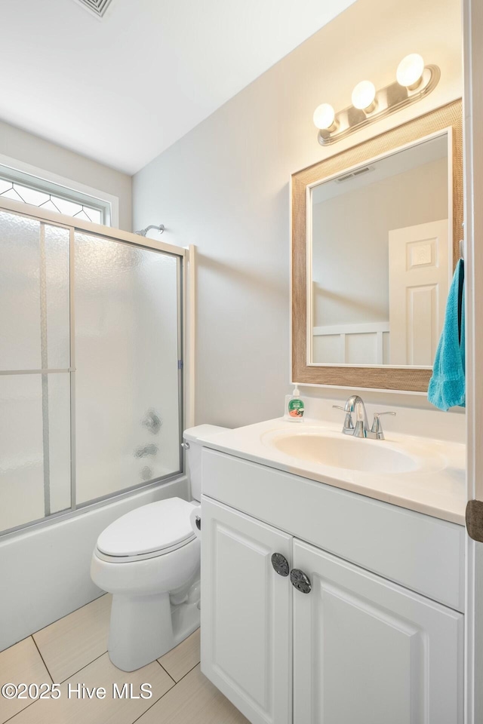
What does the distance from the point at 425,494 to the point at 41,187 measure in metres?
2.51

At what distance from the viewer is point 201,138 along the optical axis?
182 centimetres

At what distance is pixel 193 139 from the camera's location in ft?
6.14

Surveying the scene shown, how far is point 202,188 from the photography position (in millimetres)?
1819

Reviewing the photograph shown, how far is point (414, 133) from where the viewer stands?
1.04 metres

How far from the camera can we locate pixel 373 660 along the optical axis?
659 millimetres

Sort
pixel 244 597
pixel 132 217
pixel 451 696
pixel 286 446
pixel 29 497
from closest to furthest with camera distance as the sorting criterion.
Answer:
pixel 451 696, pixel 244 597, pixel 286 446, pixel 29 497, pixel 132 217

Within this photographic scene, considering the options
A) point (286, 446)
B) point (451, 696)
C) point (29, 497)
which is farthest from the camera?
point (29, 497)

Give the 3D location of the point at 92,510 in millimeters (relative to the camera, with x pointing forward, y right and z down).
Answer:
(1558, -714, 710)

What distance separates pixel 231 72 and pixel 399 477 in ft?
5.98

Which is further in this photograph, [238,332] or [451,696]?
[238,332]

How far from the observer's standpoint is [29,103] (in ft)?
5.51

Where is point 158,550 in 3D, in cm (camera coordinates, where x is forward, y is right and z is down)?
(117, -30, 68)

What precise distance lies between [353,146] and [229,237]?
0.70 metres

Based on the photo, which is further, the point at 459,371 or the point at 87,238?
the point at 87,238

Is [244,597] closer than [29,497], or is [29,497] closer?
[244,597]

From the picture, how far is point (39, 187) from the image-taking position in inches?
79.2

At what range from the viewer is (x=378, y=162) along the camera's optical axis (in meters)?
1.12

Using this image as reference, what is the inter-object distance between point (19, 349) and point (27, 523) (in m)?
0.74

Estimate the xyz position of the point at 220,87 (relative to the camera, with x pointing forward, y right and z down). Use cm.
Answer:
(159, -10, -134)

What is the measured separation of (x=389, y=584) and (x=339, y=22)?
6.00 feet

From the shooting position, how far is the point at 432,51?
1.02 metres

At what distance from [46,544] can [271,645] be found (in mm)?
1048
